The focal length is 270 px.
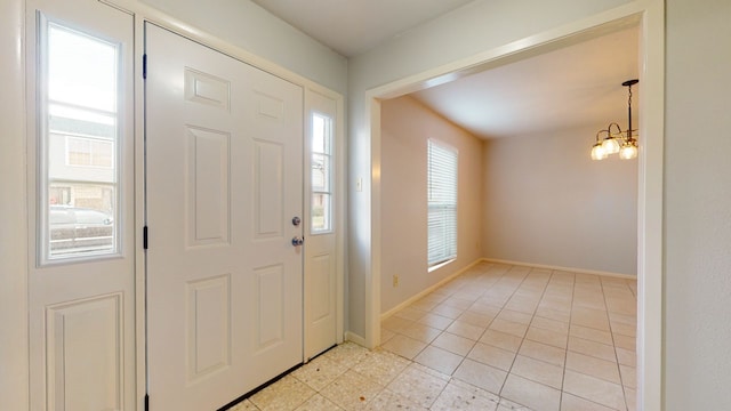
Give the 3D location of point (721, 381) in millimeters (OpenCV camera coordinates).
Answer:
(1485, 737, 1136)

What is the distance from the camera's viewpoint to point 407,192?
3336 mm

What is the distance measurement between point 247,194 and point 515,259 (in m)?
5.38

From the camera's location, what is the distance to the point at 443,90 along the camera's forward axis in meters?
3.09

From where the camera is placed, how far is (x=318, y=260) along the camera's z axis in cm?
218

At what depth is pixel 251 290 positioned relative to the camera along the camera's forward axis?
174 cm

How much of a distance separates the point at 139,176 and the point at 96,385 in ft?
3.08

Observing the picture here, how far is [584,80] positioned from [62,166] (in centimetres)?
410

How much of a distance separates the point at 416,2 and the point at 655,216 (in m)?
1.76

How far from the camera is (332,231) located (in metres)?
2.29

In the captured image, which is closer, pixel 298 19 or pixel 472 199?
pixel 298 19

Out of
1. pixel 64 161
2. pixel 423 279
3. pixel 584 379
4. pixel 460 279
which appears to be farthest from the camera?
pixel 460 279

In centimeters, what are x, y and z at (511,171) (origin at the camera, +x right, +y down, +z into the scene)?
(291, -67, 544)

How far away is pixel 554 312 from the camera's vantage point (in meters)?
3.06

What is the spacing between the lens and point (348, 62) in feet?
7.97

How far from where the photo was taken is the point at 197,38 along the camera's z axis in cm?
148

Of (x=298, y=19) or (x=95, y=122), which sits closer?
(x=95, y=122)

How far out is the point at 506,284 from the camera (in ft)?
13.5

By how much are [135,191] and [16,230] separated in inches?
14.9

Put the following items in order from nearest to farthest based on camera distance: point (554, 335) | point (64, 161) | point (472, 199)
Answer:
1. point (64, 161)
2. point (554, 335)
3. point (472, 199)

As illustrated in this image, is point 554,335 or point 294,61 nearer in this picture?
point 294,61

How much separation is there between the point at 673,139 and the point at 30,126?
2661 millimetres

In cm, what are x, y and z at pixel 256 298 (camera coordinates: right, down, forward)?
(-71, 60, 177)
